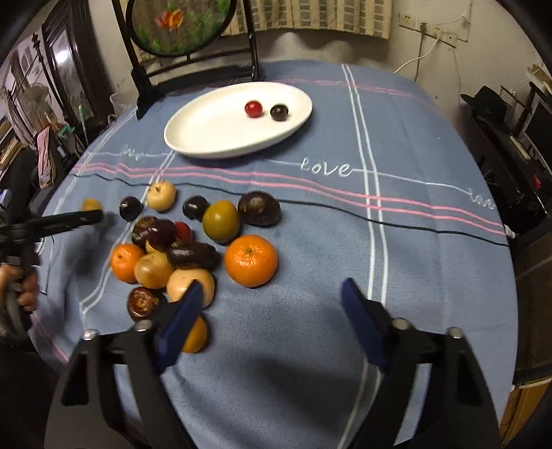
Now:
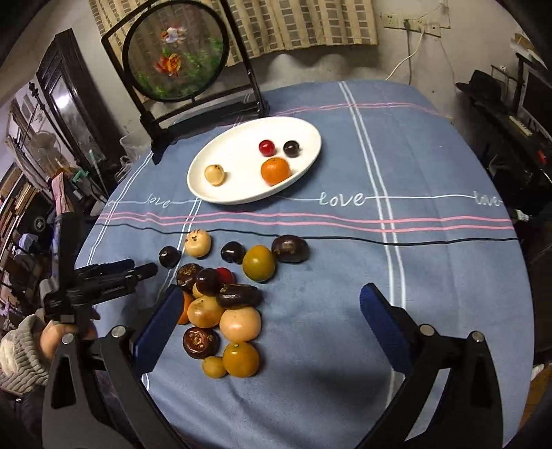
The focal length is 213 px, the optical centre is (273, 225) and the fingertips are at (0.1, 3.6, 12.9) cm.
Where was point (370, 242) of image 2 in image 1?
[351, 215]
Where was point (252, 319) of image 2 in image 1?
[203, 283]
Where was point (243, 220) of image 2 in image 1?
[213, 176]
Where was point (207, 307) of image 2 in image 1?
[156, 263]
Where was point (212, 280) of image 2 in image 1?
[167, 234]
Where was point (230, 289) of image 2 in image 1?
[183, 244]
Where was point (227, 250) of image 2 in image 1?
[189, 204]
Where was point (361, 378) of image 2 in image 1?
[328, 372]
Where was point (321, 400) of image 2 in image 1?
[279, 394]
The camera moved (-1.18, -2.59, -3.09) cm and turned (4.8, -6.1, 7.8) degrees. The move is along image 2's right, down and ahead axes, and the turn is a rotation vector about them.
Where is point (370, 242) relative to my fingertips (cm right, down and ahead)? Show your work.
Match in image 1: (351, 215)
Lens distortion: too large to triangulate
Depth by eye ≈ 23.4 cm
Right of the camera ≈ 11.5 cm
Down from the camera ≈ 2.0 cm
Offset = (right, down, depth) − fingertips = (11.5, 2.0, 23.4) − (0.1, 3.6, 12.9) = (11.4, -1.6, 10.5) cm
Between the fingers? no
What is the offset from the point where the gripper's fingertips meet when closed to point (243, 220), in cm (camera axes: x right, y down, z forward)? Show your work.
Match in image 1: (213, 176)
Lens distortion: too large to triangulate
Depth by eye ≈ 31.8 cm
Right of the camera = (x − centre x) × depth / focal length = (243 − 273) × 31.8 / 213 = -4.5 cm
Down from the camera = (y − centre y) × depth / focal length = (220 − 225) × 31.8 / 213 = -0.7 cm
Offset = (right, down, depth) − fingertips = (-4.5, -0.7, 31.8) − (0.1, 3.6, 12.9) = (-4.6, -4.3, 18.9) cm
Between the fingers? no
